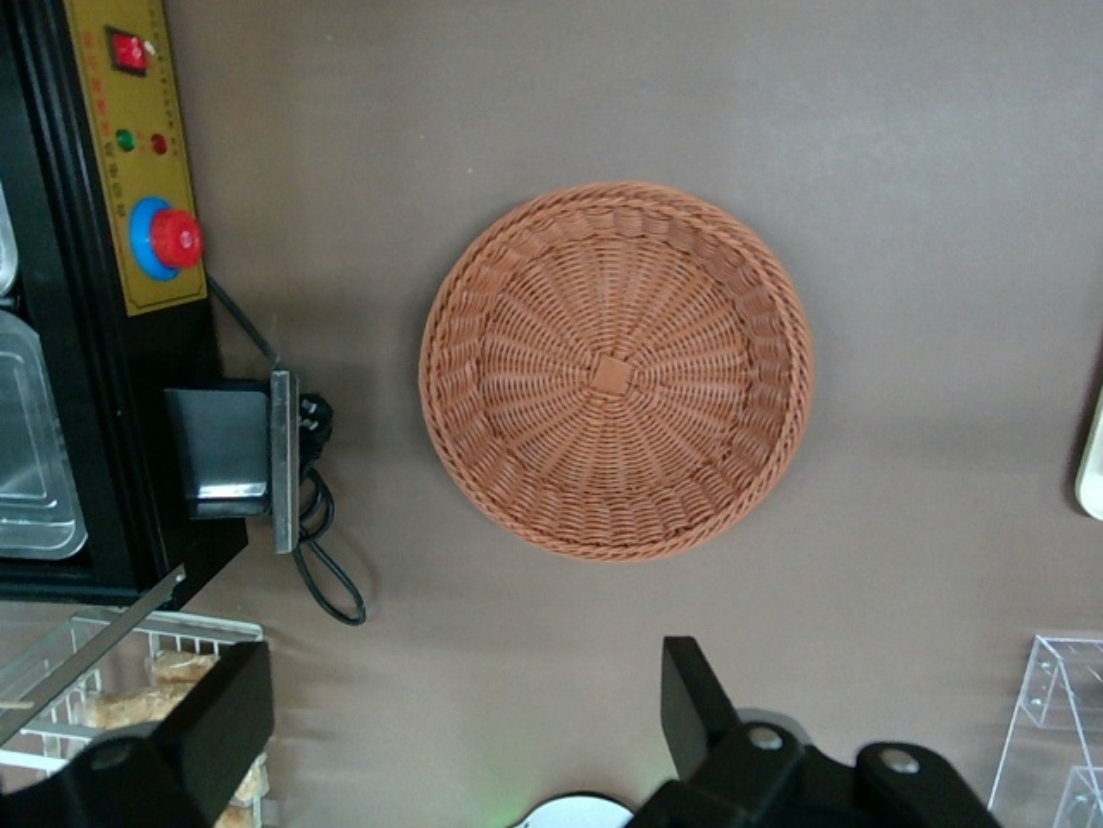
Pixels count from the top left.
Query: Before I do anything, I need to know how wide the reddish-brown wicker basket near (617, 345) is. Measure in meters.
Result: 0.288
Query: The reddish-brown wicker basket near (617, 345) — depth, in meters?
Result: 0.530
